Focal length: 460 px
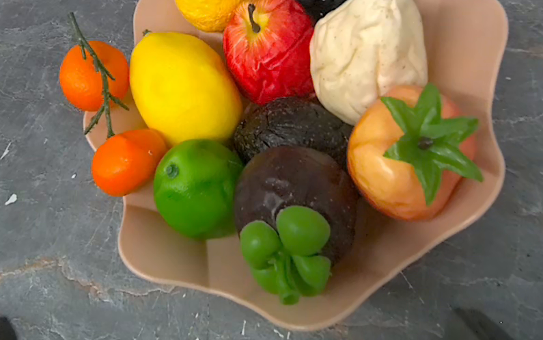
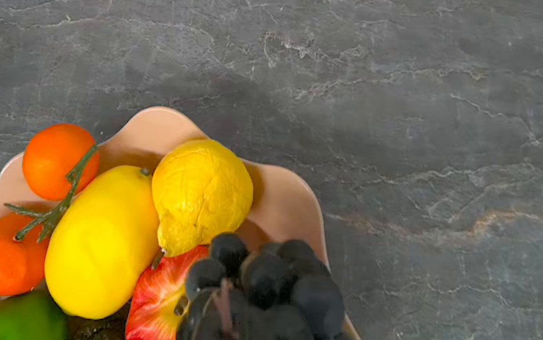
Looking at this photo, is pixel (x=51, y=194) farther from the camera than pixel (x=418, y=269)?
No
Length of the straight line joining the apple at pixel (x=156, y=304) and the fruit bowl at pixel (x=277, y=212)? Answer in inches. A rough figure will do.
About 3 inches
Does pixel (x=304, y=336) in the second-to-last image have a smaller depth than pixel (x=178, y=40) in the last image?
Yes
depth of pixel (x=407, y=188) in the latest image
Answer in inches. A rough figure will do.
About 13 inches
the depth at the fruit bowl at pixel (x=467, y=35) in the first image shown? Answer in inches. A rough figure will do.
About 10 inches
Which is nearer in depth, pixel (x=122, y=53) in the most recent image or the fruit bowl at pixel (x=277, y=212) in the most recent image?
The fruit bowl at pixel (x=277, y=212) in the most recent image
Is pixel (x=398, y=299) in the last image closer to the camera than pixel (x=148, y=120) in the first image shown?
No
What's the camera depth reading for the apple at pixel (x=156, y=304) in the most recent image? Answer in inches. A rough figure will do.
About 10 inches
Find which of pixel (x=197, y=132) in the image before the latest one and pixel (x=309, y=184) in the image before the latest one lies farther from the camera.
Pixel (x=197, y=132) in the image before the latest one
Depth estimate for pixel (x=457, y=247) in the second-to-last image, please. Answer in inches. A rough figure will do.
About 11 inches
